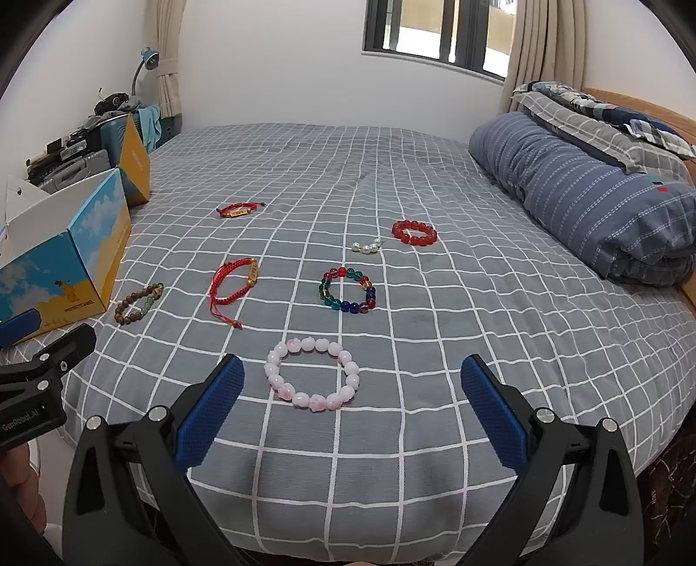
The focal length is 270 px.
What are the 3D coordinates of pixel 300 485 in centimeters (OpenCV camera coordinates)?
(-3.5, 12.9, 13.3)

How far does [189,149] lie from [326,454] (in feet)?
4.068

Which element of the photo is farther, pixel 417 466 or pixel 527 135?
pixel 527 135

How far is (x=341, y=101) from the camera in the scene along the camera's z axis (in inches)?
40.66

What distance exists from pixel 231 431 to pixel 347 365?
10.4 cm

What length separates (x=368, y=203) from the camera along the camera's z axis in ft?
1.657

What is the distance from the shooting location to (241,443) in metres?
0.147

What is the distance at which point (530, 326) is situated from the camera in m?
0.264

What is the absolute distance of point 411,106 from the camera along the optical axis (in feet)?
3.362

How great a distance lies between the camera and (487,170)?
2.821 ft

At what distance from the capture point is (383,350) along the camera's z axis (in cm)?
23.1

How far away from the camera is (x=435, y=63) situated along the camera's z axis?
0.876m

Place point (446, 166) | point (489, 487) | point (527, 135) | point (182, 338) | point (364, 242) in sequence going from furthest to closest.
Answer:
point (446, 166) > point (527, 135) > point (364, 242) > point (182, 338) > point (489, 487)

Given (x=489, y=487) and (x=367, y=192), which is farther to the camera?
(x=367, y=192)

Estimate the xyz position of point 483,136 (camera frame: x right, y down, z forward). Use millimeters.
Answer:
(487, -562, 825)

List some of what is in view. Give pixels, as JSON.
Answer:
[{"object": "red bead bracelet", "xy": [413, 233]}, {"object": "pink bead bracelet", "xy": [311, 373]}, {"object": "rolled blue striped duvet", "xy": [587, 196]}]

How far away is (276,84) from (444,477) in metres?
1.432

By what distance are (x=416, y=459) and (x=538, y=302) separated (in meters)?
0.266
